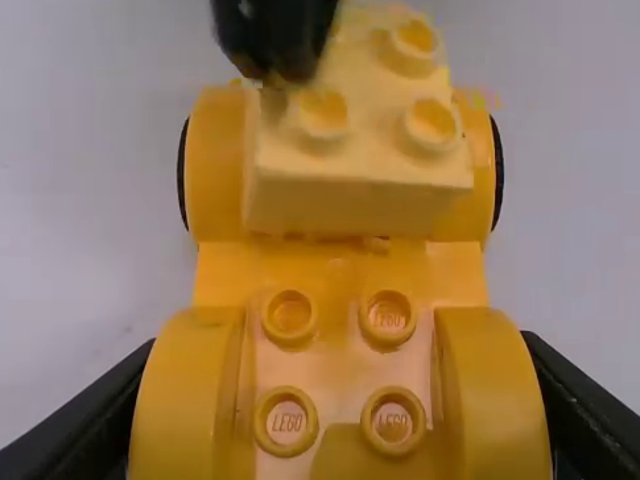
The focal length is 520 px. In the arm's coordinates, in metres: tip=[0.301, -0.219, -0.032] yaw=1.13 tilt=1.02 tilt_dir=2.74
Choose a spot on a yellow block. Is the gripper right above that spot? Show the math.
Yellow block: pixel (364, 201)
Going straight down, the gripper lands at: (339, 364)
Gap right in the image ≈ 0.005 m
Gap up in the image ≈ 0.017 m
Image right, in the arm's axes = (cos(yaw), sin(yaw)) = (cos(1.13), sin(1.13)) = (0.427, 0.904)
Image up, in the arm's axes = (-sin(yaw), cos(yaw)) = (-0.904, 0.427)
Move = gap right × image right + gap up × image up = 0.005 × (0.427, 0.904) + 0.017 × (-0.904, 0.427) = (-0.013, 0.012) m
Target = tip + move = (0.301, -0.219) + (-0.013, 0.012) = (0.288, -0.207) m
Distance to move = √((-0.013)² + 0.012²) = 0.018 m
Lined up (within 0.02 m)? 0.018 < 0.02, so yes
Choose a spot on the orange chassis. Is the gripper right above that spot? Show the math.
Orange chassis: pixel (341, 257)
Going straight down, the gripper lands at: (339, 364)
Gap right in the image ≈ 0.002 m
Gap up in the image ≈ 0.015 m
Image right, in the arm's axes = (cos(yaw), sin(yaw)) = (cos(1.13), sin(1.13)) = (0.427, 0.904)
Image up, in the arm's axes = (-sin(yaw), cos(yaw)) = (-0.904, 0.427)
Move = gap right × image right + gap up × image up = 0.002 × (0.427, 0.904) + 0.015 × (-0.904, 0.427) = (-0.013, 0.008) m
Target = tip + move = (0.301, -0.219) + (-0.013, 0.008) = (0.288, -0.211) m
Distance to move = √((-0.013)² + 0.008²) = 0.015 m
Lined up (within 0.02 m)? 0.015 < 0.02, so yes
